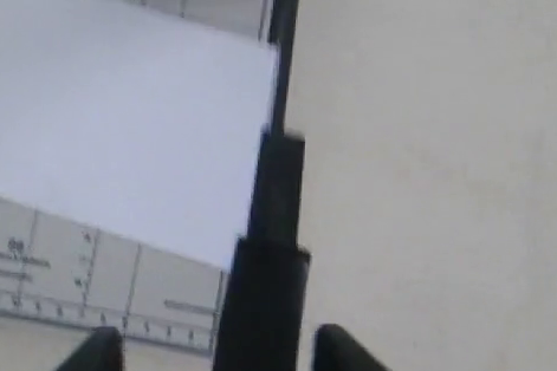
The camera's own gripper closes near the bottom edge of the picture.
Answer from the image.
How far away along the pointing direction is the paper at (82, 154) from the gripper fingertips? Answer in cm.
It's 17.4 cm.
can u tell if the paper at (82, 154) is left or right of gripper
Looks like left.
